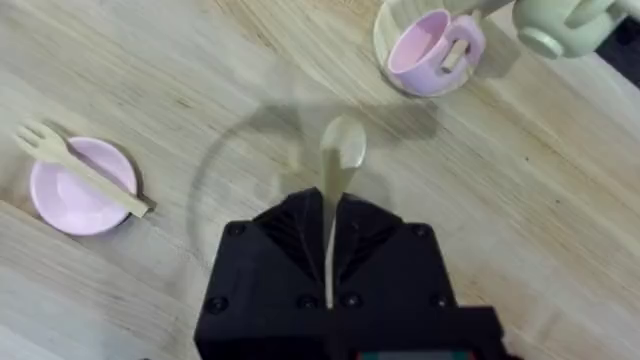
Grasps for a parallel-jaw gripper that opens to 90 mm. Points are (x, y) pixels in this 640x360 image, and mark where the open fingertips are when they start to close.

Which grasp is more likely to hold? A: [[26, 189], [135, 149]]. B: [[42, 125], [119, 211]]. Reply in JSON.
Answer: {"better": "A", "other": "too_narrow"}

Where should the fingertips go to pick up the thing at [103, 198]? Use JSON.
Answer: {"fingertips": [[28, 194], [135, 151]]}

